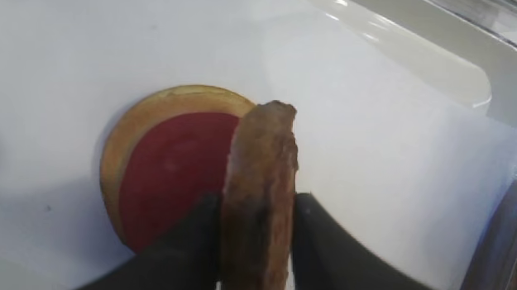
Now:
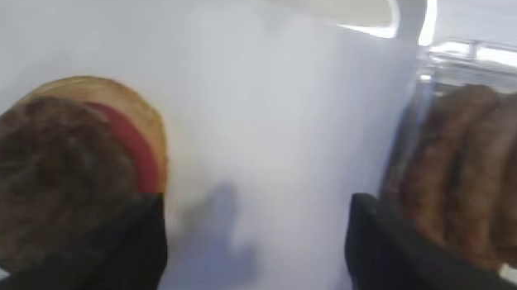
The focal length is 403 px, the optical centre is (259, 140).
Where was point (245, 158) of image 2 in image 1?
[342, 201]
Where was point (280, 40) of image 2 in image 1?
[398, 97]
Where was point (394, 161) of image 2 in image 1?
[501, 233]
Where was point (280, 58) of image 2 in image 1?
[394, 113]
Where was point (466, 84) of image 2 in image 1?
out of view
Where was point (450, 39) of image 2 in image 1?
out of view
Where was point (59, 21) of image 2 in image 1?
[198, 27]
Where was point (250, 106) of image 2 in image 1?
[357, 152]
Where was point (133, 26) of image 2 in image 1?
[268, 51]
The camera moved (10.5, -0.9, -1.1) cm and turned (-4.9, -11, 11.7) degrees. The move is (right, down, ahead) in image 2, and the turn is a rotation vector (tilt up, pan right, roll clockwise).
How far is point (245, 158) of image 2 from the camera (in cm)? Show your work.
Match in image 1: (342, 201)
Lens distortion: small
With the camera's turn undone = (342, 201) rotated by (4.9, 11, -11.7) degrees = (434, 142)
Disparity in x = 434 - 245 = 189 px
Pixels from centre = 434 - 259 = 175 px
Depth = (focal length * move right - pixels from centre * move ahead) / disparity = (403 * 10.5 - 175 * (-1.1)) / 189 = (4231.5 - (-192.5)) / 189 = 4424 / 189 = 23.4 cm
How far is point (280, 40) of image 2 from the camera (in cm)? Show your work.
Match in image 1: (398, 97)
Lens distortion: small
With the camera's turn undone = (398, 97) rotated by (4.9, 11, -11.7) degrees = (478, 17)
Disparity in x = 478 - 280 = 198 px
Pixels from centre = 478 - 259 = 219 px
Depth = (focal length * move right - pixels from centre * move ahead) / disparity = (403 * 10.5 - 219 * (-1.1)) / 198 = (4231.5 - (-240.9)) / 198 = 4472.4 / 198 = 22.6 cm
